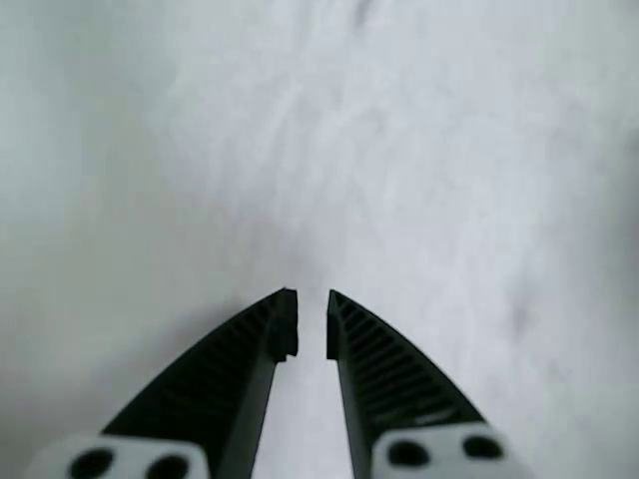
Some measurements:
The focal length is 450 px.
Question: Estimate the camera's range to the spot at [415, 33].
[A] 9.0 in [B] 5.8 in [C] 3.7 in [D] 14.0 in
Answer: B

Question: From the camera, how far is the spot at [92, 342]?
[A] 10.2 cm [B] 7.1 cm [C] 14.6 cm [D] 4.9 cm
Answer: C

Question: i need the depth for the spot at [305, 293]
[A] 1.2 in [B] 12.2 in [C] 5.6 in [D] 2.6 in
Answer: C

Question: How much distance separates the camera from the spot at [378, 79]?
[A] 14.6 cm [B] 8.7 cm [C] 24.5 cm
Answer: A

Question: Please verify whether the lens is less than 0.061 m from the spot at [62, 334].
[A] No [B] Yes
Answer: A

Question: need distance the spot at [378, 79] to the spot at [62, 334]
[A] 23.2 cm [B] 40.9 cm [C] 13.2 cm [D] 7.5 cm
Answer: C

